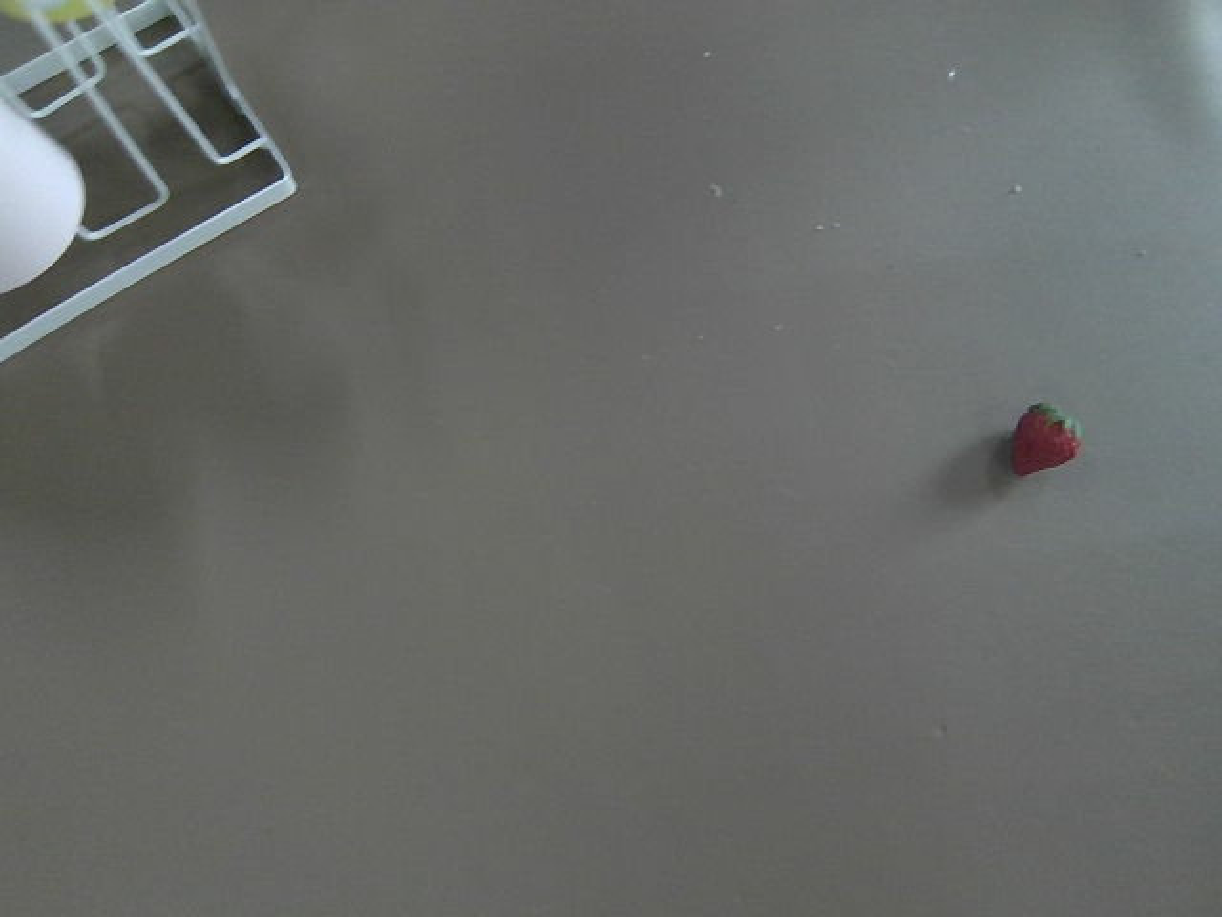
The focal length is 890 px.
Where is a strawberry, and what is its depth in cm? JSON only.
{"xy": [1045, 434], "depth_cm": 44.6}
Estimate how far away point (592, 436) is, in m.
0.455
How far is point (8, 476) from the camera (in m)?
0.425
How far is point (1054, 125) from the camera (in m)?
0.523
